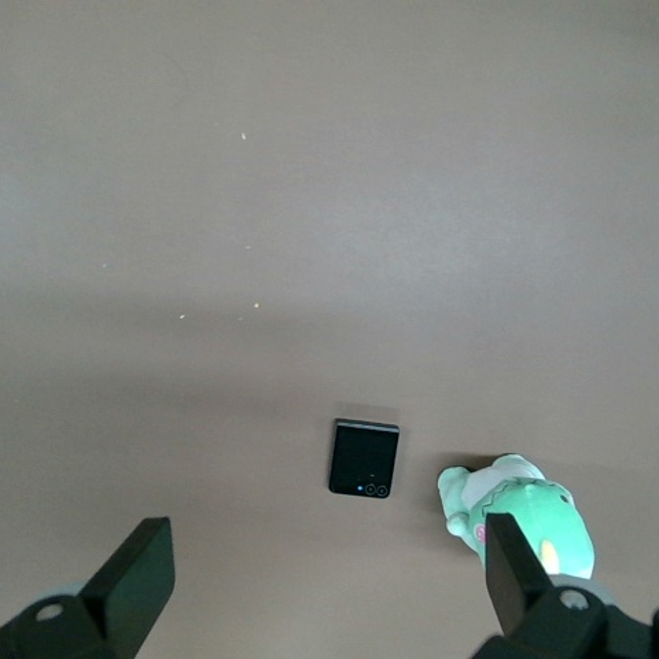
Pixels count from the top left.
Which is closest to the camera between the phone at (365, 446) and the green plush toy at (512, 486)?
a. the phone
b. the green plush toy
b.
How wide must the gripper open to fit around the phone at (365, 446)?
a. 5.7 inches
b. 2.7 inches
b.
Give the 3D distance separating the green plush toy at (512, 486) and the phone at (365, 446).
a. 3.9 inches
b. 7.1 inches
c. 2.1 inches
b.
